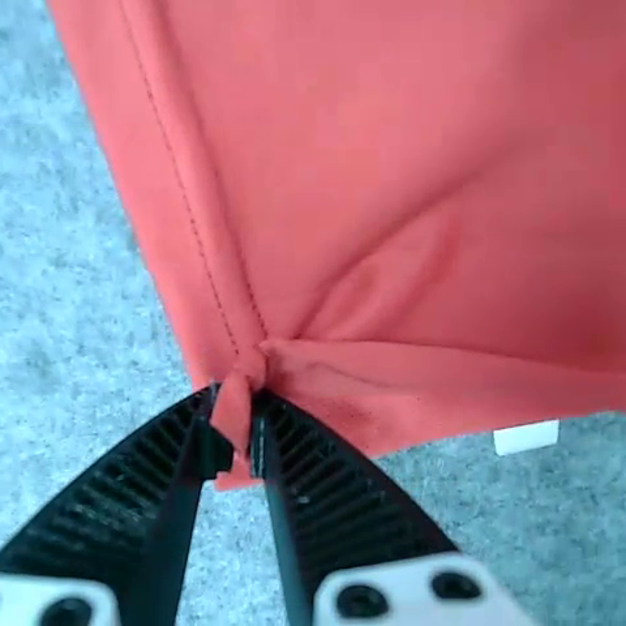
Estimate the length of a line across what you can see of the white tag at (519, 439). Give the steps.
Actual span ~ 1.6 cm
Endpoints: (495, 444), (559, 432)
Span in the image = sqrt((559 - 495)**2 + (444 - 432)**2) = 65 px
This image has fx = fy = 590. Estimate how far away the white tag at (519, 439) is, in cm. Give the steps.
Distance from the camera = focal length * actual span / span in the image = 590 * 1.6 / 65 = 14.5 cm
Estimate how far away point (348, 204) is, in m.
0.123
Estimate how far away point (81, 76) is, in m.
0.119
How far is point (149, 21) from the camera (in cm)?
11.4
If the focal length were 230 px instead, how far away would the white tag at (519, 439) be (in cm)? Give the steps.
Distance from the camera = focal length * actual span / span in the image = 230 * 1.6 / 65 = 5.7 cm
